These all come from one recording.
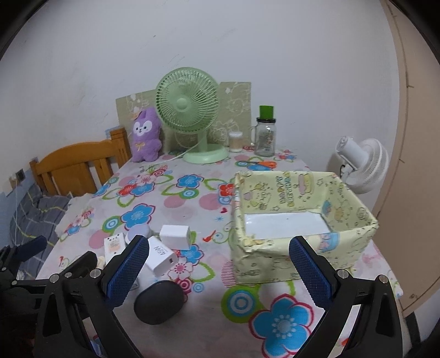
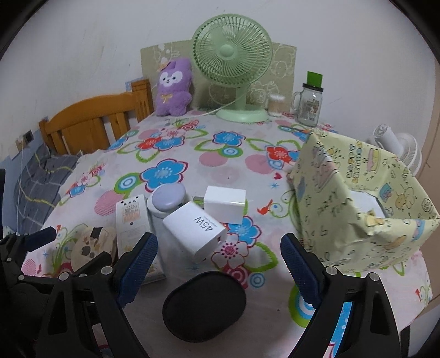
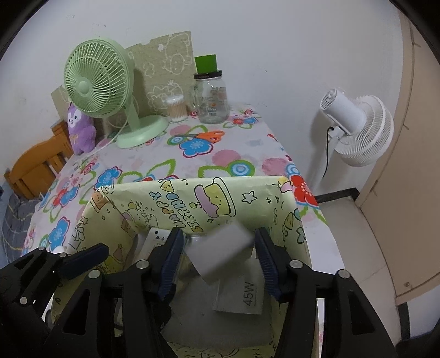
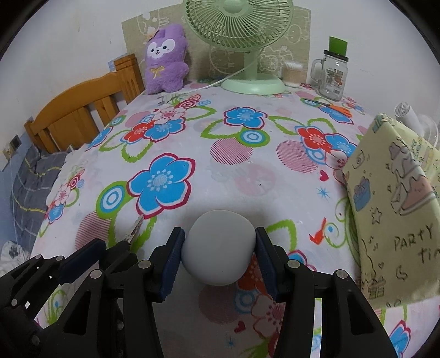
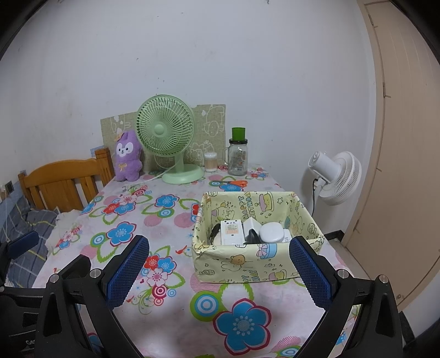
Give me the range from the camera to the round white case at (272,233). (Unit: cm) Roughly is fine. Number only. 29
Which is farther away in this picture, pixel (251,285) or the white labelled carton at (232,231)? white labelled carton at (232,231)
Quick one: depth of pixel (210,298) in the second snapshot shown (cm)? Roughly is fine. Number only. 12
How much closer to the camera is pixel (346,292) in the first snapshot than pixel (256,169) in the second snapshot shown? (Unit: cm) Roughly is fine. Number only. 24
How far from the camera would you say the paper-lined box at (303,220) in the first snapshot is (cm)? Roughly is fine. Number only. 30
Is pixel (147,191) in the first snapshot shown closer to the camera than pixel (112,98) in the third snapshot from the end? no
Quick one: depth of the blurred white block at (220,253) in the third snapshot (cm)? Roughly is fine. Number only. 12
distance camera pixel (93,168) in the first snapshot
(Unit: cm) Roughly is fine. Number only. 73
